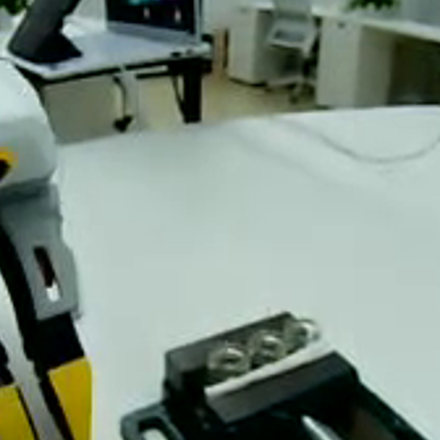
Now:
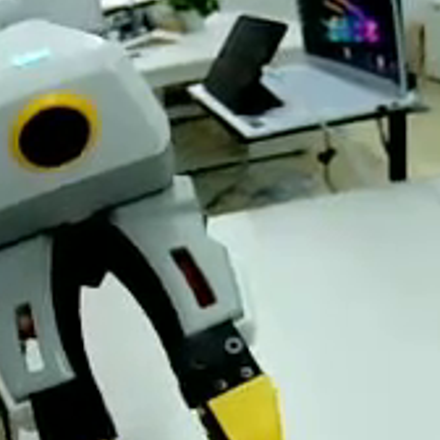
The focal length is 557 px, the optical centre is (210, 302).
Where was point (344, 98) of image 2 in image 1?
[141, 49]
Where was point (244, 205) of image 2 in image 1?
hidden
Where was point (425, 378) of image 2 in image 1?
[218, 255]
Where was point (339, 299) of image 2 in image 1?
[130, 204]
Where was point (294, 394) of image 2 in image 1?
[87, 272]
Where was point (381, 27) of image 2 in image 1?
out of view
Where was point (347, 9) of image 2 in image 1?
out of view
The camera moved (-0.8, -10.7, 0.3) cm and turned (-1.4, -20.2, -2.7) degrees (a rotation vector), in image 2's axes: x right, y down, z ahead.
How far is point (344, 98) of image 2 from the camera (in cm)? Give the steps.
In image 1: (141, 49)
Lens distortion: too large to triangulate
Depth by eye ≈ 75.5 cm
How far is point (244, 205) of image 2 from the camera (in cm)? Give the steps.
In image 1: hidden, so can't triangulate
Depth by eye ≈ 245.1 cm
